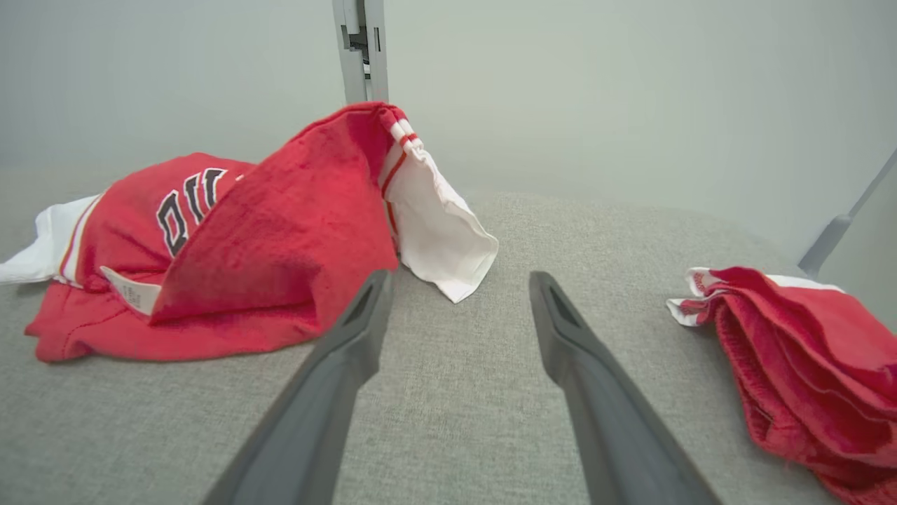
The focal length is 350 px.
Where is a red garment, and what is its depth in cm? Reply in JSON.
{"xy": [256, 240], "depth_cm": 17.2}
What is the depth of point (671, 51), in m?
0.537
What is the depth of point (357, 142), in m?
0.198
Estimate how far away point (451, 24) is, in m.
0.551
